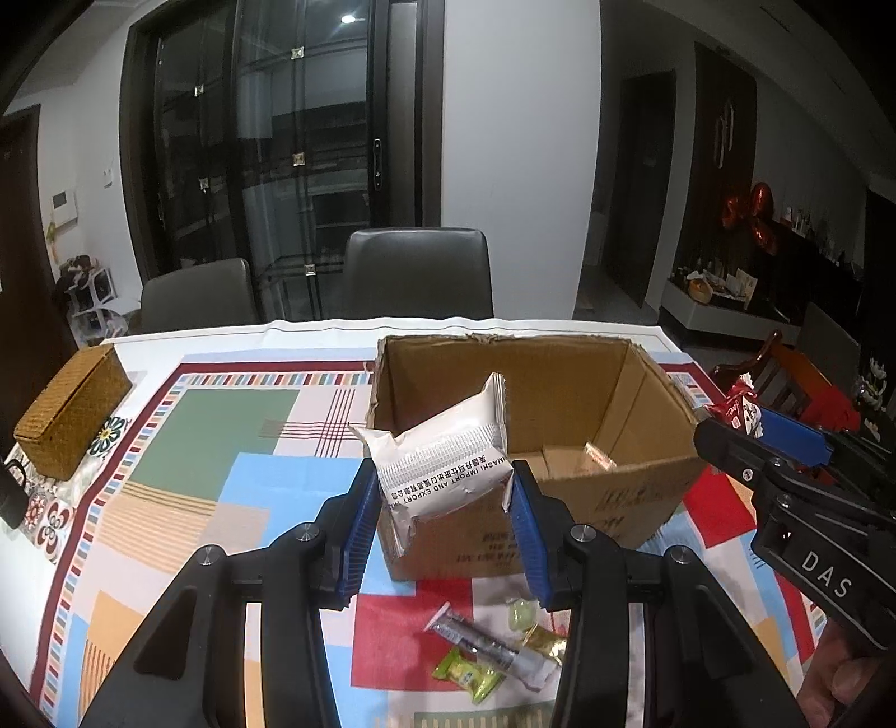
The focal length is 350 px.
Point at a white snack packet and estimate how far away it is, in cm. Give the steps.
Location: (443, 457)
Edge pixels: (382, 491), (506, 439)
Span in the image = sqrt((506 - 382)^2 + (491 - 439)^2) = 134 px
Actual span ≈ 4.2 cm
Depth = focal length * actual span / span in the image = 350 * 4.2 / 134 = 11.0 cm
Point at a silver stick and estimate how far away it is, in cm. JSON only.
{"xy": [493, 647], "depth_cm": 19.8}
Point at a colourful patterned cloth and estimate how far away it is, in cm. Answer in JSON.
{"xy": [213, 437], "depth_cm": 37.7}
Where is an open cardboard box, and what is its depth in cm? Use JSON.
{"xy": [633, 504], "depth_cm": 19.4}
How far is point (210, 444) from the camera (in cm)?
36.7
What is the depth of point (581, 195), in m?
1.126
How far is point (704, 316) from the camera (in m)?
1.766
